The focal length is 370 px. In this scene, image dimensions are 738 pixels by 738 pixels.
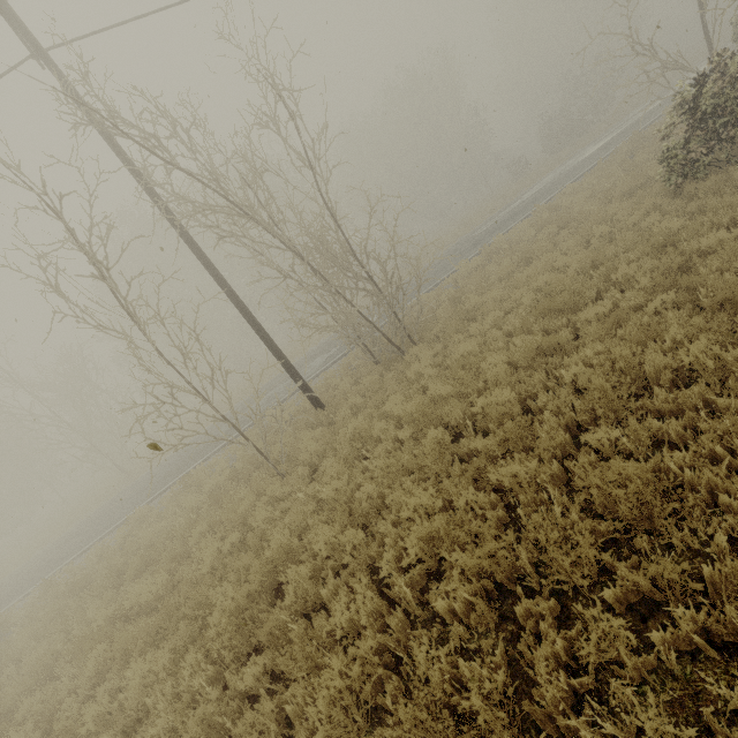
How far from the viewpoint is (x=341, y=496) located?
6.82m

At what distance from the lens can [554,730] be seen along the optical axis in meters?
2.83

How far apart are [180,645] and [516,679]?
5.72 metres

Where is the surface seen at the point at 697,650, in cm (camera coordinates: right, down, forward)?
(248, 213, 279)

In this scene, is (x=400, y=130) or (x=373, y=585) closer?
(x=373, y=585)

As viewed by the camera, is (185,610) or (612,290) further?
(612,290)

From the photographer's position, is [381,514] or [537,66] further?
[537,66]

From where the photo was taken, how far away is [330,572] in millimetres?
5426

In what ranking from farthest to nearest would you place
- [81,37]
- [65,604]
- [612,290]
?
[65,604]
[81,37]
[612,290]

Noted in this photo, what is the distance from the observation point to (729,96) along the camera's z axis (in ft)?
26.9

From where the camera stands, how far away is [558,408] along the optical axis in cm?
570

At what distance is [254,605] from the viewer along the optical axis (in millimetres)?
5664

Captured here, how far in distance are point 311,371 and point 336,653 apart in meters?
14.0

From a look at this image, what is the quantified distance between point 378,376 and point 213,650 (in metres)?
7.52

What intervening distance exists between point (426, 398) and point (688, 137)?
926cm

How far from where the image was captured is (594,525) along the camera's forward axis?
3.77m

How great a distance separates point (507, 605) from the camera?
3.87 metres

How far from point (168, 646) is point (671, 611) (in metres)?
6.87

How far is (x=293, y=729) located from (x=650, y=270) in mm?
9354

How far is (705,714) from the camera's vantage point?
2.35 metres

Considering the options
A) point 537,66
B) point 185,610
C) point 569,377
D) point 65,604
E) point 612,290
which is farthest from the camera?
point 537,66

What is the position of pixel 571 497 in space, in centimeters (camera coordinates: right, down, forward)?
(246, 156, 448)

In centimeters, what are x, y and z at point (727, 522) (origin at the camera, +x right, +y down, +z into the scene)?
(312, 134, 321)
